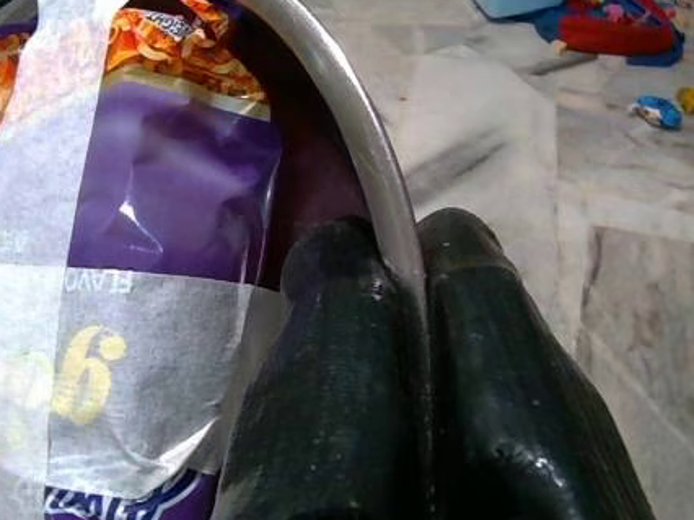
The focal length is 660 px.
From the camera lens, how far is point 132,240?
0.351 feet

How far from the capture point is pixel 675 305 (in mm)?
1037

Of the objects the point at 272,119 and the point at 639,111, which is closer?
the point at 272,119

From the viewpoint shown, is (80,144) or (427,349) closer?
(427,349)

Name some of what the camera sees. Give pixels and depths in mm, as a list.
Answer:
- purple snack bag (152, 199): 108 mm
- bowl (331, 69): 99 mm

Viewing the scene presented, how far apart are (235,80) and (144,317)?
4.3 cm

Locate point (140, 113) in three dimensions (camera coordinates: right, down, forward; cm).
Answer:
(-3.4, -2.4, 10.8)

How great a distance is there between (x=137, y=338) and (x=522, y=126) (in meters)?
1.283

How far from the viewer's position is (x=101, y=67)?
0.112m

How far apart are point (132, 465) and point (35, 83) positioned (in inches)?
2.78

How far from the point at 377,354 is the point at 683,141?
55.12 inches

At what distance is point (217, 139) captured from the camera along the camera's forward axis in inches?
4.42

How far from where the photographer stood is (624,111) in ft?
4.376

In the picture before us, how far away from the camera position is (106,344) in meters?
0.107

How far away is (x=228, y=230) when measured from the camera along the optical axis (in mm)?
112

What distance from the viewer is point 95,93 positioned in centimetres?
11.2

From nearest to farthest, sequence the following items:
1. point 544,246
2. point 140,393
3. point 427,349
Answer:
point 427,349 < point 140,393 < point 544,246

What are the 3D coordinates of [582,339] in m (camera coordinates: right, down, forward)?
(0.350, 0.117, 0.994)
